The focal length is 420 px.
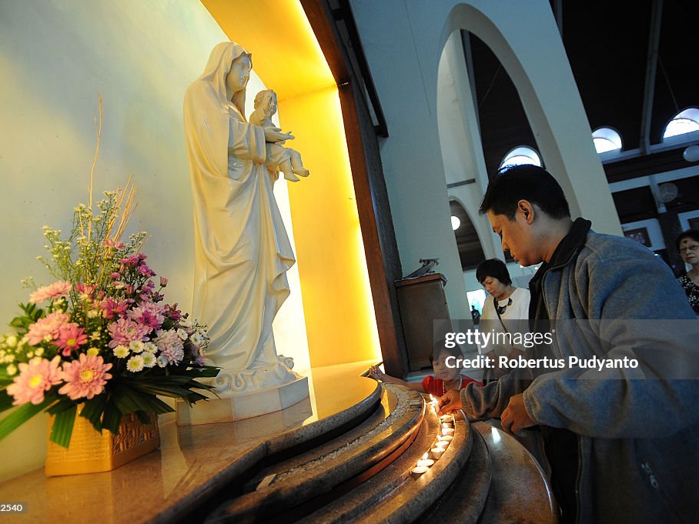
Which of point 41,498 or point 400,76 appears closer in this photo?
point 41,498

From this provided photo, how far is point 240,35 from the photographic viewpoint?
438 centimetres

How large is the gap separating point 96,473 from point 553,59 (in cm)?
907

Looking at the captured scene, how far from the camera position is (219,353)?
2.24 metres

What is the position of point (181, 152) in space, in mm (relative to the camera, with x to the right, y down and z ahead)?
(-1352, -880, 3372)

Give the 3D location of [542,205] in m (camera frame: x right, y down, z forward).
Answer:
(0.57, -0.17, 1.21)

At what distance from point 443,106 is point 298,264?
12.7 meters

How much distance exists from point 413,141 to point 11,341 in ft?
20.2

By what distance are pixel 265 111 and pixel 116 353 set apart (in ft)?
6.10

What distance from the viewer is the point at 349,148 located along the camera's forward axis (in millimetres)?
4747

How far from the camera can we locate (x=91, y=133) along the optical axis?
2.46 meters

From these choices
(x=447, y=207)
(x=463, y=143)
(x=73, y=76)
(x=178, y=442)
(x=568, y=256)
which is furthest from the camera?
(x=463, y=143)

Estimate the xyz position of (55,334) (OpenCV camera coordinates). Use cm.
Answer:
(-93, 23, 133)

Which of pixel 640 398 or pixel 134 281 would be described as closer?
pixel 640 398

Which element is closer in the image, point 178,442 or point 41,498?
point 41,498

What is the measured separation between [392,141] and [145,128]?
175 inches

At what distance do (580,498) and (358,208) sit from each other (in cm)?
384

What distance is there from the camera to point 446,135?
52.5 feet

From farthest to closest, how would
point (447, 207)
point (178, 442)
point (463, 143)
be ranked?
1. point (463, 143)
2. point (447, 207)
3. point (178, 442)

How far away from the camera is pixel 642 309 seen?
89 cm

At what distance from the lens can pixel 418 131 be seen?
6.69 m

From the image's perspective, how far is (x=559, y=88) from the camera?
25.0 ft

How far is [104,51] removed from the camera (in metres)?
2.71
